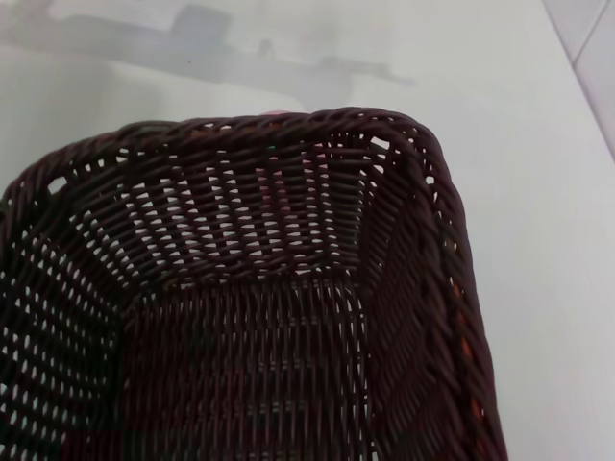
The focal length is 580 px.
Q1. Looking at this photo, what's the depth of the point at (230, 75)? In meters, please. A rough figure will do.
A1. 0.55 meters

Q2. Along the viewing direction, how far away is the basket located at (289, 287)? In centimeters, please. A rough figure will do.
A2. 39 centimeters

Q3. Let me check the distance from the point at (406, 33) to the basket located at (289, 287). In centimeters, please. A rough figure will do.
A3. 36 centimeters

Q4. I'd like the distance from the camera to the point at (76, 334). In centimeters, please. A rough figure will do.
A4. 33 centimeters

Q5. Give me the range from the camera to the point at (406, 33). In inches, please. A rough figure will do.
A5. 25 inches

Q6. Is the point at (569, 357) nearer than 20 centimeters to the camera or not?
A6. No

